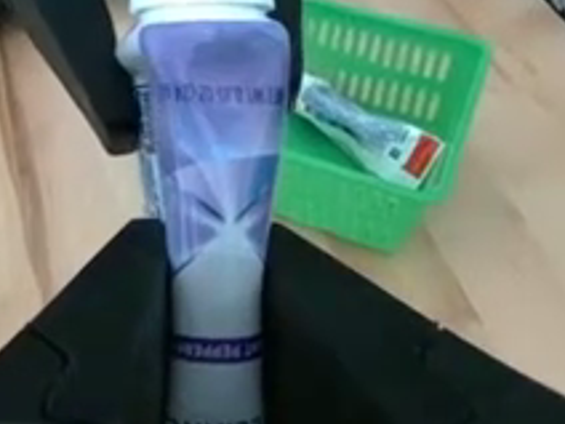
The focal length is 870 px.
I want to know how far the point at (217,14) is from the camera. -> 9.0 centimetres.
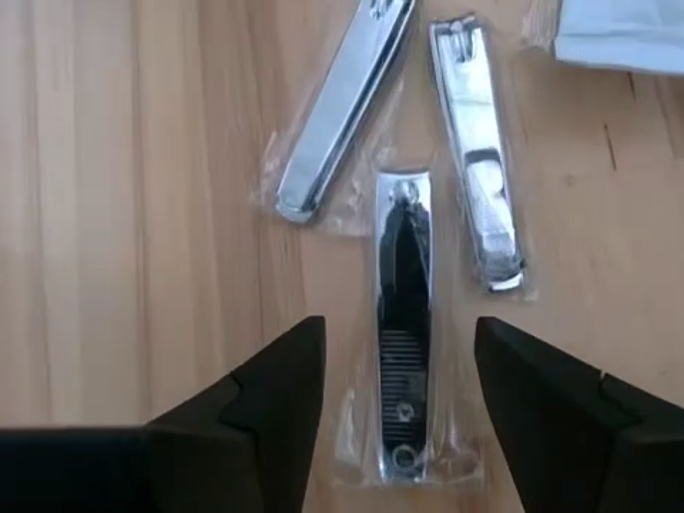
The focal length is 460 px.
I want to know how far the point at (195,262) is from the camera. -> 14.1 centimetres.
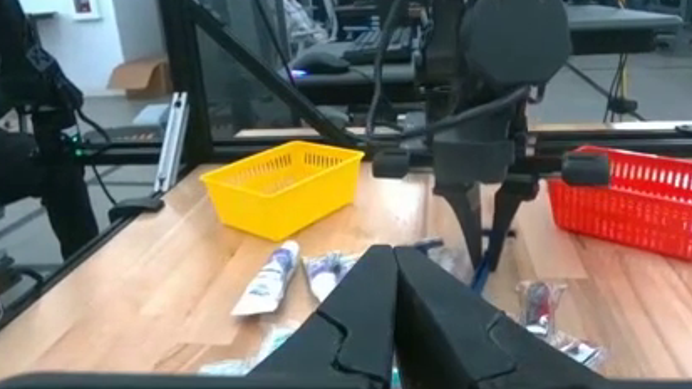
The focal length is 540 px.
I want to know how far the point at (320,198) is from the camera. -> 57.6 centimetres.
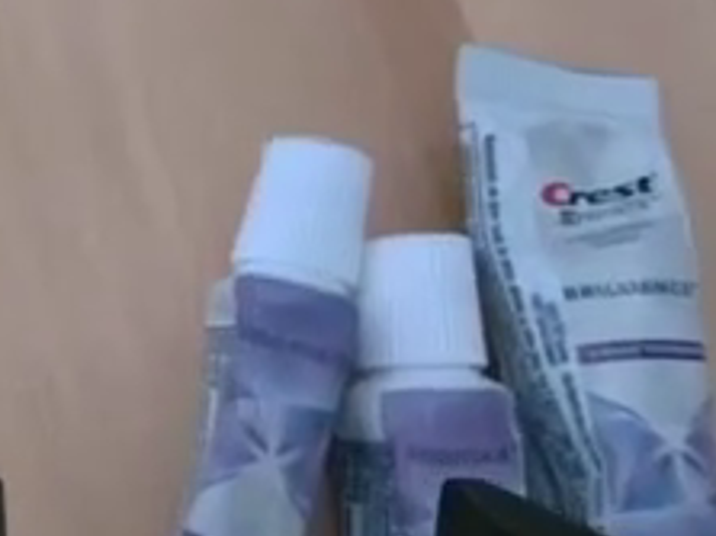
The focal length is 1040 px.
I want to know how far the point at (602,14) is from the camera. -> 18.0 centimetres.
